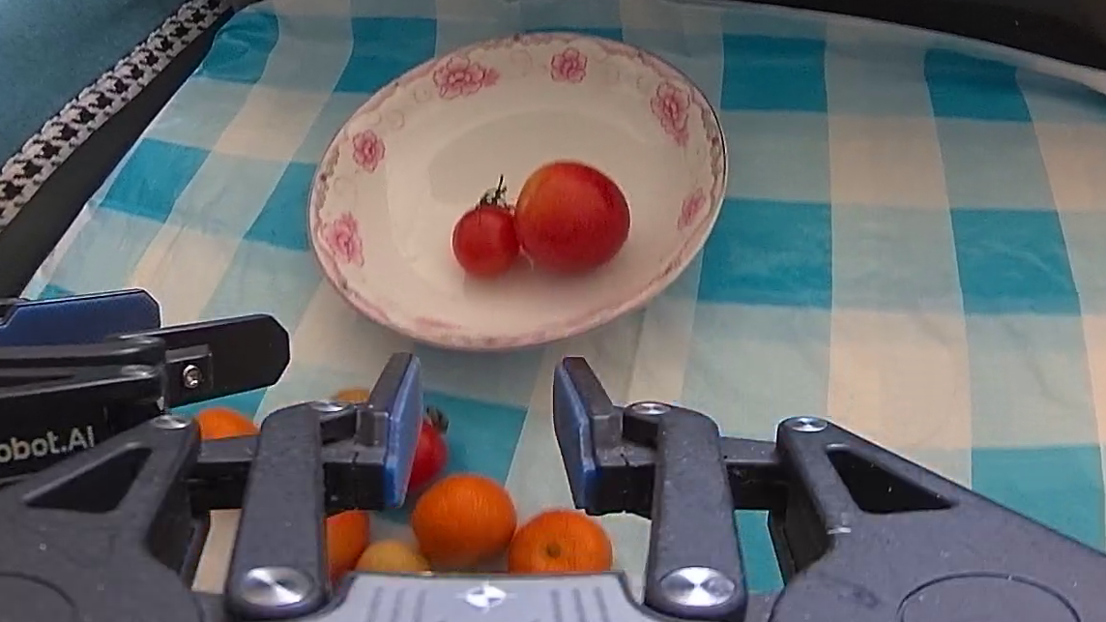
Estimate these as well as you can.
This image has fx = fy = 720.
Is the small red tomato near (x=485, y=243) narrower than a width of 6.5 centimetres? Yes
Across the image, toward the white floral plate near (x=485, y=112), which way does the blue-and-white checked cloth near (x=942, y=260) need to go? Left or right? Left
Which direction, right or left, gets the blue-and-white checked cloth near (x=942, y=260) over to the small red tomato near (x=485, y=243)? Left
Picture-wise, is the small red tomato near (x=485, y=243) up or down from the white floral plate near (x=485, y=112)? Down
